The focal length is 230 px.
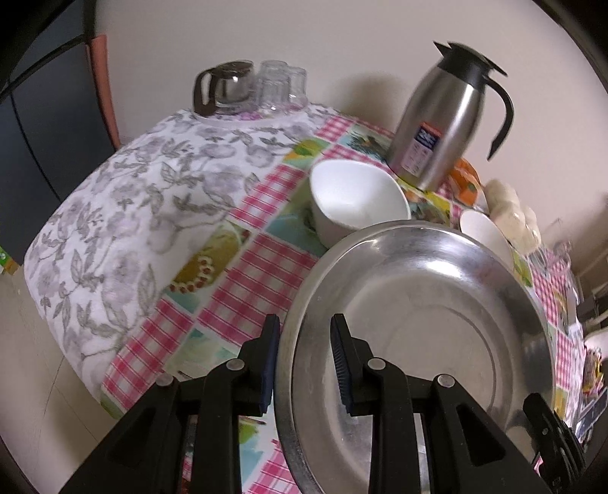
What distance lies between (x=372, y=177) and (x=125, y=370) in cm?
34.7

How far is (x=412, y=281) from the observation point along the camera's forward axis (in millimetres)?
156

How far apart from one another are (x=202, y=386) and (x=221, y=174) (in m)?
0.306

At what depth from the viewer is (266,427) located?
16.1 cm

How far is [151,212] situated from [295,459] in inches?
12.30

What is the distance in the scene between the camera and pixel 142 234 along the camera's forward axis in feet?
0.793

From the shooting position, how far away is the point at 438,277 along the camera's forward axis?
16.0 cm

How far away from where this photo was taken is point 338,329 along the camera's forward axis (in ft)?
0.333

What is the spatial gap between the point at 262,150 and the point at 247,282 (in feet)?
0.771

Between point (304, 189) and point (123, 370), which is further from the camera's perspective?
point (304, 189)

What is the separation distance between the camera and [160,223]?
9.96 inches

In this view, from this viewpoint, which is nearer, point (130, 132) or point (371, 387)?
point (371, 387)

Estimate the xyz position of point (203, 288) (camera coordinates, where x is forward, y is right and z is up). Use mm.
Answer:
(221, -101, -28)

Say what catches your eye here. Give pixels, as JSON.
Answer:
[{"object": "glass coffee pot", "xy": [224, 89]}]

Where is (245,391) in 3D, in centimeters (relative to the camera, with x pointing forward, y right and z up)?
(6.7, -1.9, -4.3)

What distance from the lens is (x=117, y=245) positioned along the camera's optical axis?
8.98 inches

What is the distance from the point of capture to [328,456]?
0.091 metres

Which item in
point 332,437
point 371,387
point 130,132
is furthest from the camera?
point 130,132
